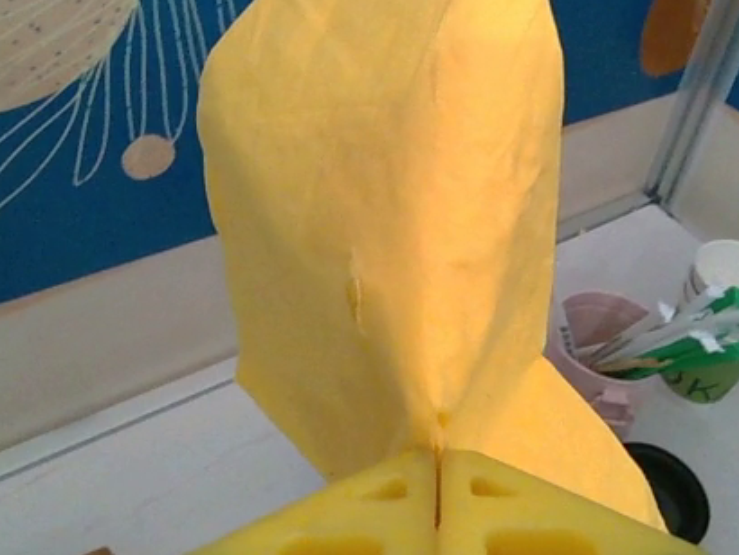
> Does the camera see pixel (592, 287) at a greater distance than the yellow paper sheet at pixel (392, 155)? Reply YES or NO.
YES.
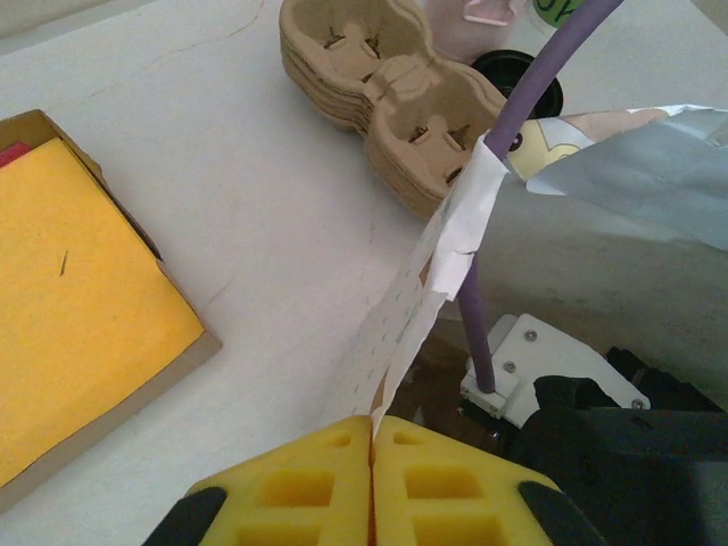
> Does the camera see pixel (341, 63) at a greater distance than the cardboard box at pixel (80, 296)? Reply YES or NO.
YES.
